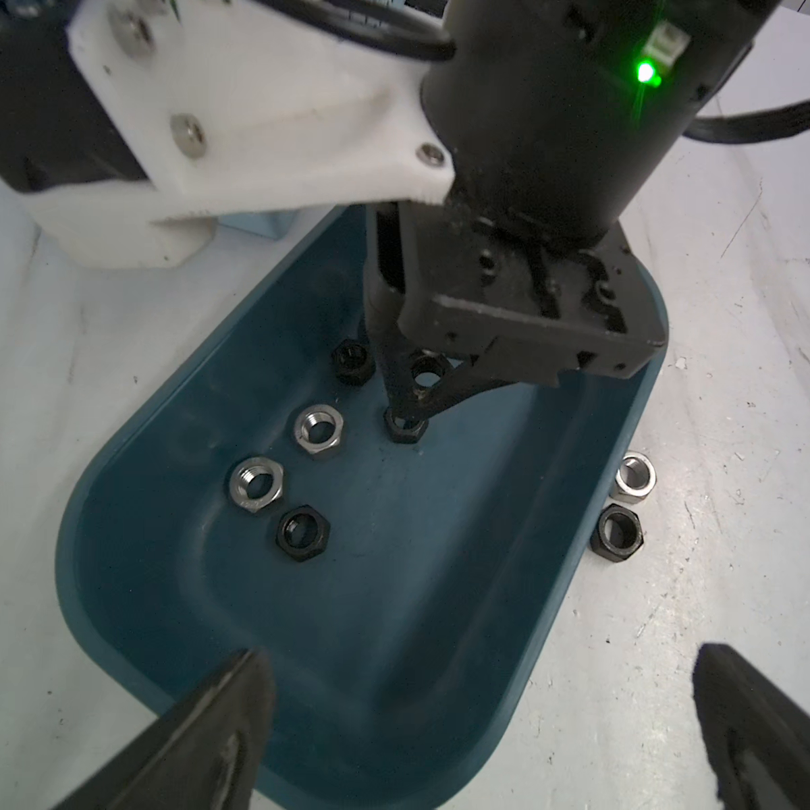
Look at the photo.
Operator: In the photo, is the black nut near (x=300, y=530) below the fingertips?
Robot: No.
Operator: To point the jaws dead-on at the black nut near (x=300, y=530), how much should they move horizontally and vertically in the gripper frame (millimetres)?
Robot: Shift 75 millimetres to the left and 55 millimetres down.
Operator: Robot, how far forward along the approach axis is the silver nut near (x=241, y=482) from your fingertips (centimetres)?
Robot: Approximately 11.1 centimetres.
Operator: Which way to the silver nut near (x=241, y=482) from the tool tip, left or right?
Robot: Left.
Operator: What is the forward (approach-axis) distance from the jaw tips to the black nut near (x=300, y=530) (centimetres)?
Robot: 10.1 centimetres along the approach axis.
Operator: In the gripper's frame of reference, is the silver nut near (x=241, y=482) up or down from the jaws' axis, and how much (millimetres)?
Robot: Shift 38 millimetres down.
